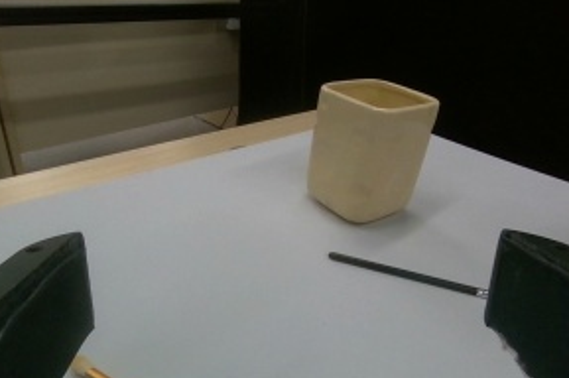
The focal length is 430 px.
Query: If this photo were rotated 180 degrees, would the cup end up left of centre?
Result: yes
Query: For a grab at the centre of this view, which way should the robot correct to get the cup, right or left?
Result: right
